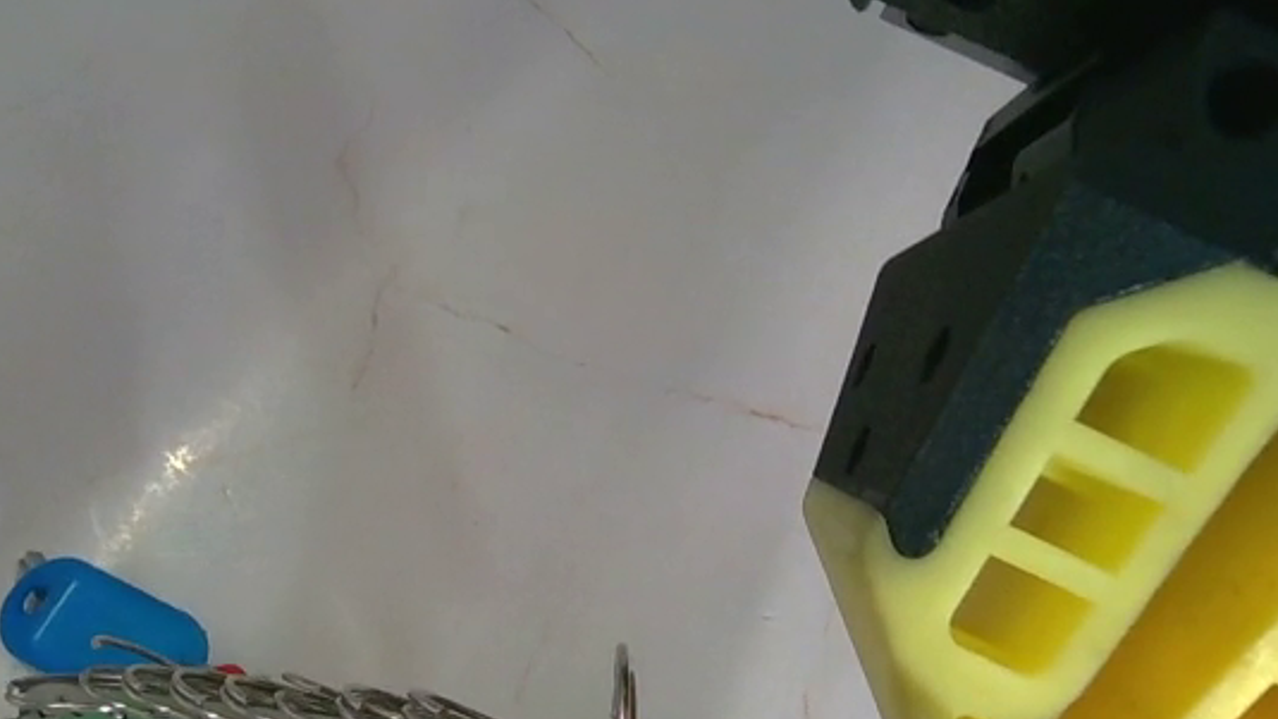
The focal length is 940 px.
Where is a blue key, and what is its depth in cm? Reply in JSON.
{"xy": [70, 617], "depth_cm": 17.9}
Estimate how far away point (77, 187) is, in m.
0.253
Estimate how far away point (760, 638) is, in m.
0.220
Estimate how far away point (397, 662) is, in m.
0.200
